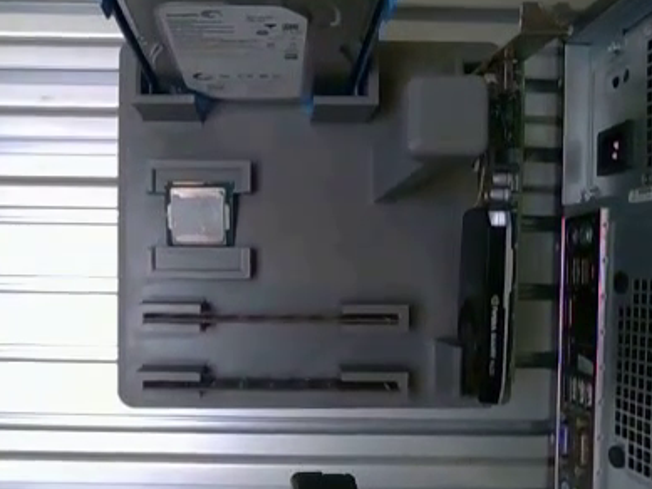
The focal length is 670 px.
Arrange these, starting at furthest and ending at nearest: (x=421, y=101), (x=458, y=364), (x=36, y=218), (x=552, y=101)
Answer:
(x=552, y=101)
(x=36, y=218)
(x=458, y=364)
(x=421, y=101)

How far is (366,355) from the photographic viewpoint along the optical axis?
1.216 ft

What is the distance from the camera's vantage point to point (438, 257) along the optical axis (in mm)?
377

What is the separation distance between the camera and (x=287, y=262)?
0.37 metres

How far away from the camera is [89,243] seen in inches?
14.48

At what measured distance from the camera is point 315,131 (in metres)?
0.38

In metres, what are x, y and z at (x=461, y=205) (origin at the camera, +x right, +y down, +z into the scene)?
(0.075, -0.022, 0.380)

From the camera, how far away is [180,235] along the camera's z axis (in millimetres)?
361

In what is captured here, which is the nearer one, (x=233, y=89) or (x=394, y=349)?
(x=233, y=89)

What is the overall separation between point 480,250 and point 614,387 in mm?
92

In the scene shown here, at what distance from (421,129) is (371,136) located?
138mm

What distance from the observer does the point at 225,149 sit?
14.58 inches

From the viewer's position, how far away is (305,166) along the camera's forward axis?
374mm

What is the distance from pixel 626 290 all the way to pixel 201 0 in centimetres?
22.5

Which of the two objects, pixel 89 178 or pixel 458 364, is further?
pixel 89 178

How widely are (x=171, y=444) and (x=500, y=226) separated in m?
0.21

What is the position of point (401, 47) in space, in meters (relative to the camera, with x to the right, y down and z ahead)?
(0.042, -0.110, 0.385)

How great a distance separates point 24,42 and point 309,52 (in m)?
0.18

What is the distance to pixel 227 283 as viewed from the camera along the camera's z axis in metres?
0.37

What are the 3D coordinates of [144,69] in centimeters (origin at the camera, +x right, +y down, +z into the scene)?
(-8.7, -8.4, 31.9)

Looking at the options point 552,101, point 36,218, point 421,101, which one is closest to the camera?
point 421,101

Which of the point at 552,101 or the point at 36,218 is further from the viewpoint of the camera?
the point at 552,101

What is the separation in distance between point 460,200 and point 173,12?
0.19 metres
